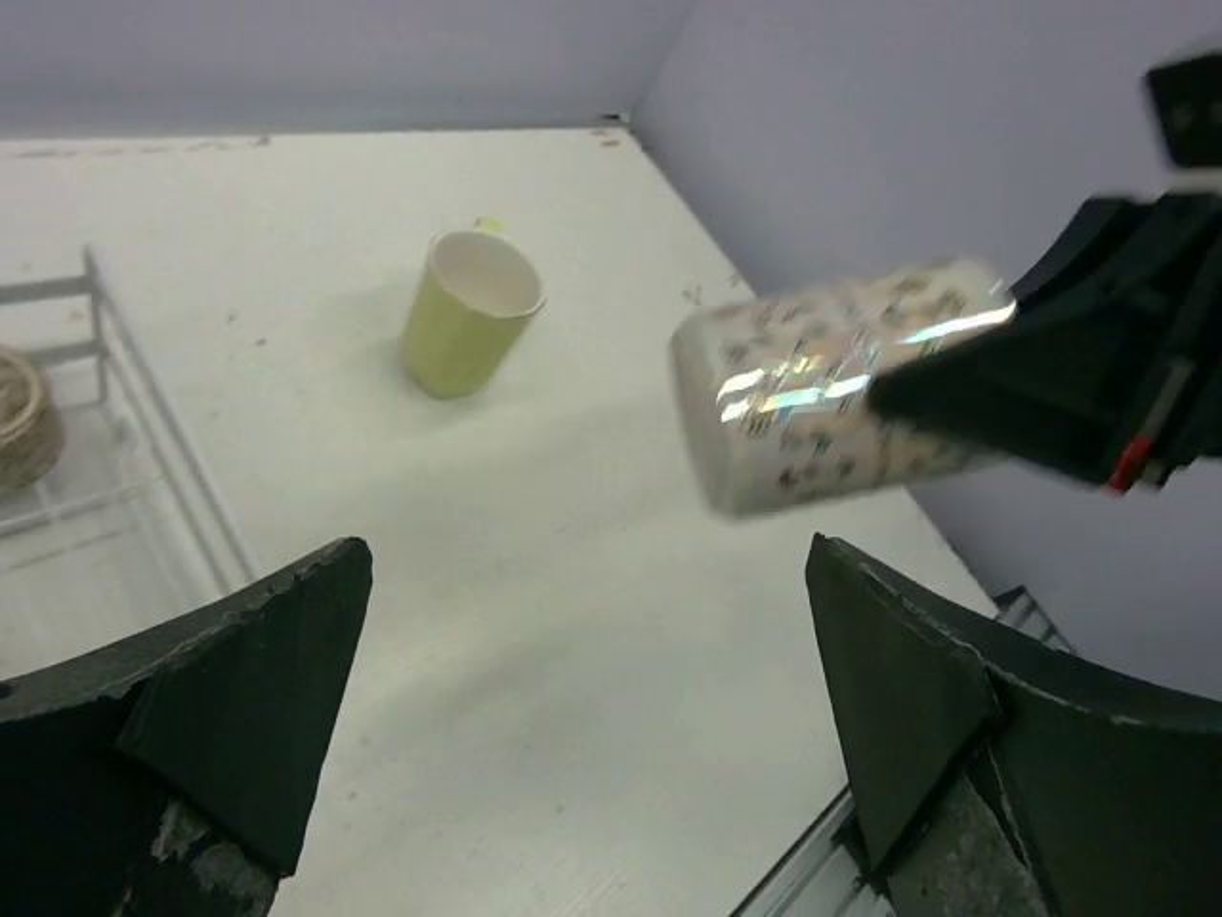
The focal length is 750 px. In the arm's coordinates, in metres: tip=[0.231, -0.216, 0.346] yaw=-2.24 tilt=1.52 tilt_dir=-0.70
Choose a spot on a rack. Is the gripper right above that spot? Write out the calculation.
Rack: at (121, 543)
Where the gripper would land: (312, 873)
Error right in the picture ≈ -0.143 m
Error up in the picture ≈ 0.156 m
Picture right, in the arm's axes = (cos(yaw), sin(yaw)) = (cos(-2.24), sin(-2.24)) = (-0.620, -0.784)
Picture up, in the arm's axes = (-sin(yaw), cos(yaw)) = (0.784, -0.620)
Move = error right × picture right + error up × picture up = -0.143 × (-0.620, -0.784) + 0.156 × (0.784, -0.620) = (0.211, 0.015) m
Target = tip + move = (0.231, -0.216) + (0.211, 0.015) = (0.442, -0.201) m
Length of the move = √(0.211² + 0.015²) = 0.212 m
Lined up (within 0.02 m)? 0.212 ≥ 0.02, so no
